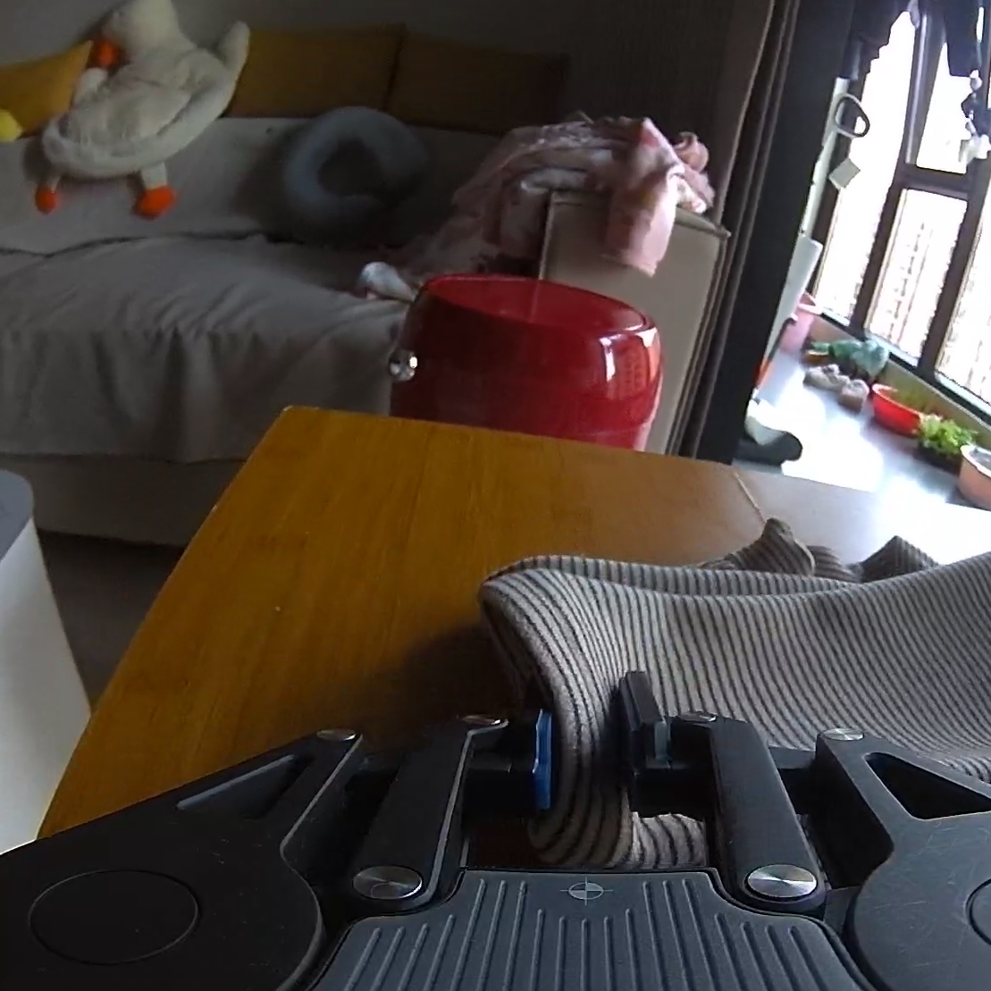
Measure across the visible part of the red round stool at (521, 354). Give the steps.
Actual size: about 24.6 cm
Endpoints: (401, 338), (661, 374)
Size in pixels = sqrt((661 - 401)^2 + (374 - 338)^2) = 262 px
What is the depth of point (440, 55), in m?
1.249
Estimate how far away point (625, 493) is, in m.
0.353
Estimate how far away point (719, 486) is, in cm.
38.6
